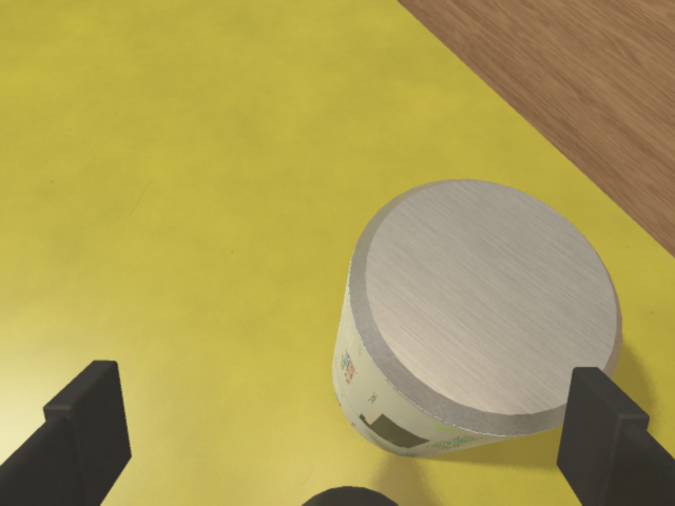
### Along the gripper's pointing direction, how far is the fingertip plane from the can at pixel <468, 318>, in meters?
0.019 meters.

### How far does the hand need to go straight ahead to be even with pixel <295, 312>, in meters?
0.124 meters.

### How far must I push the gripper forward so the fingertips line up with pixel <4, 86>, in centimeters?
21.8 centimeters.

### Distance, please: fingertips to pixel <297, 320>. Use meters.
0.128 meters.

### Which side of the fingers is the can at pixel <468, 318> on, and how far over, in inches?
Right 1.2 inches.

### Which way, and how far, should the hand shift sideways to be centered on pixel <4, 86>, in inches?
Left 8.8 inches.

